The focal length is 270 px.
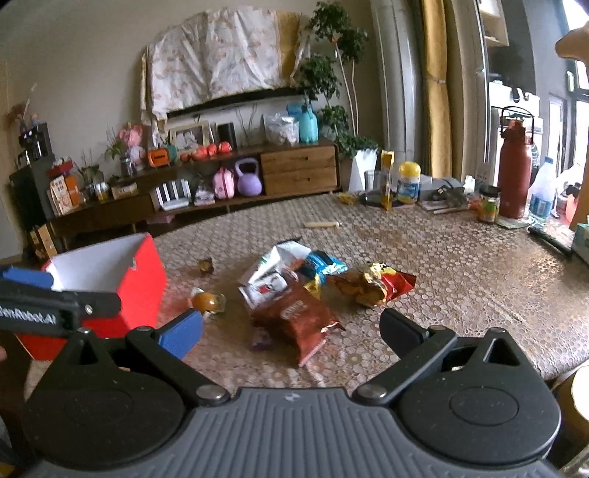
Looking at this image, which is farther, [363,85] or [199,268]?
[363,85]

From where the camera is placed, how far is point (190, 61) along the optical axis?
1595mm

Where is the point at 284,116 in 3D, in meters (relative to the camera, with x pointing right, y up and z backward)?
(-0.052, 0.894, -1.751)

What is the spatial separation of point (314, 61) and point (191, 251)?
159.9 centimetres

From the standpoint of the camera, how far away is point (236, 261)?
561 millimetres

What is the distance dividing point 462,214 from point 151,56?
86.88 inches

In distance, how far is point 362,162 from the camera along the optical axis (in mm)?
1815

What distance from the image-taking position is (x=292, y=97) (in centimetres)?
186.4

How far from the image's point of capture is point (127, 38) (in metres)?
1.46

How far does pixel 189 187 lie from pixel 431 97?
1.85m

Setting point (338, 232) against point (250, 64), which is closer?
point (338, 232)

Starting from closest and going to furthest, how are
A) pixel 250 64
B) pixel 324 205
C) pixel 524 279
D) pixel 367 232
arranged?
pixel 524 279 → pixel 367 232 → pixel 324 205 → pixel 250 64

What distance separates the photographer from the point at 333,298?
0.43 metres

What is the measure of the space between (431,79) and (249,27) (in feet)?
4.26

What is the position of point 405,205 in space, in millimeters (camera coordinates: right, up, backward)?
(313, 111, -710)

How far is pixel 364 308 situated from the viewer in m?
0.40

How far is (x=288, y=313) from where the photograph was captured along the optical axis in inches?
13.49

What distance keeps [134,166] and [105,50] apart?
1.14m

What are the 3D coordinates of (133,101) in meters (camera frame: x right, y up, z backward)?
(-1.281, 1.174, -1.741)

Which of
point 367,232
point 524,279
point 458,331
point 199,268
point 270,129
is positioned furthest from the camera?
point 270,129

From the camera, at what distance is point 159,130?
5.949 ft

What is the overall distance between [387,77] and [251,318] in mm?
1849

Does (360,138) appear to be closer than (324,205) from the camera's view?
No
